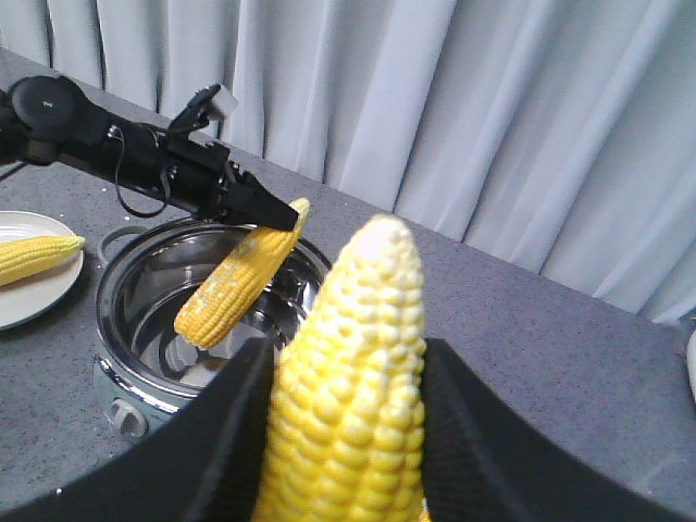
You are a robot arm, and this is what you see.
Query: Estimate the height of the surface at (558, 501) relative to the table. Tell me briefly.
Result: Its height is 47.2 centimeters.
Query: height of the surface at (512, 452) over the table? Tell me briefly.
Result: Its height is 46.8 centimeters.
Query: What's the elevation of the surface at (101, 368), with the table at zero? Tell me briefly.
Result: Its height is 11.2 centimeters.
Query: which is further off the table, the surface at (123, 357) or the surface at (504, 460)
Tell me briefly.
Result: The surface at (504, 460) is higher.
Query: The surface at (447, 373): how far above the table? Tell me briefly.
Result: Its height is 45.7 centimeters.
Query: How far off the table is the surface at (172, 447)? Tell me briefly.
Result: It's 46.1 centimeters up.
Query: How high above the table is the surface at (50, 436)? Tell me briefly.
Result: Its height is 0.0 centimeters.
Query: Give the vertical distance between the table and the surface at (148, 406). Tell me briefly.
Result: Its height is 11.1 centimeters.
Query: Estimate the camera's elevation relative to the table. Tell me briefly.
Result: It's 53.6 centimeters up.
